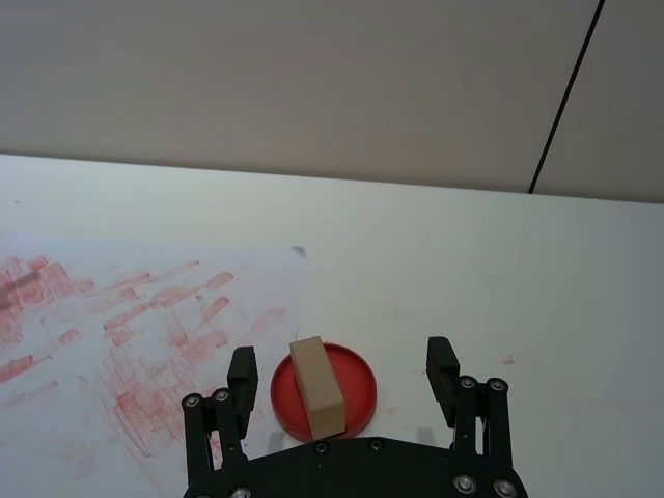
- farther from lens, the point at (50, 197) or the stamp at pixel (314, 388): the point at (50, 197)
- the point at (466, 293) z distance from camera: 324 mm
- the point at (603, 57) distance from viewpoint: 375 mm
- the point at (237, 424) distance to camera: 140 mm
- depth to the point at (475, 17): 359 mm
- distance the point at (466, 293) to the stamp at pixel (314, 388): 170 mm
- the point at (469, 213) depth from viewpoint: 411 mm
